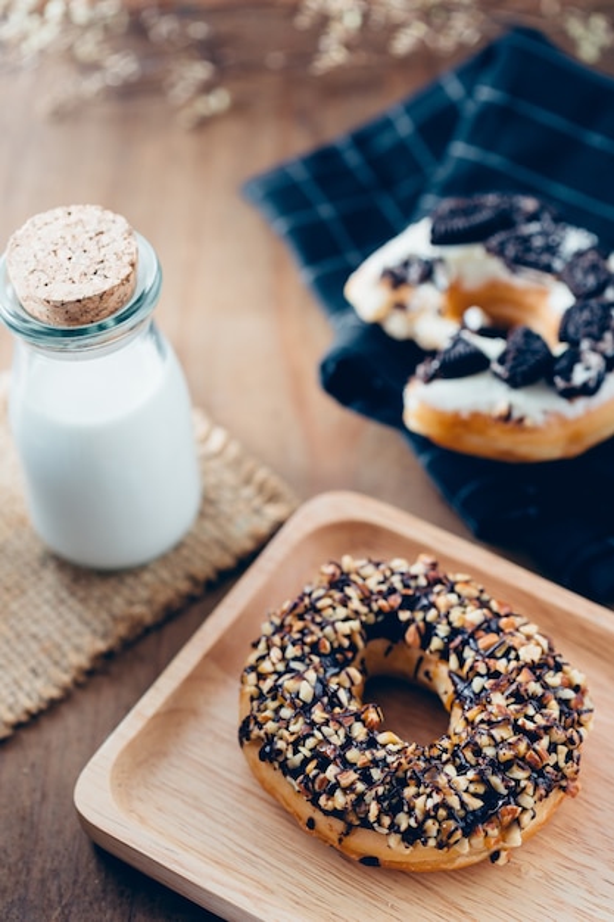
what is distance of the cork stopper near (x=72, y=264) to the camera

485 mm

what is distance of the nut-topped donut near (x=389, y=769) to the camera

478 mm

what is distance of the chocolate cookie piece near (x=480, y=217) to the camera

583 mm

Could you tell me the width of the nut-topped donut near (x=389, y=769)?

84 mm

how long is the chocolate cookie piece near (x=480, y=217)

39 mm

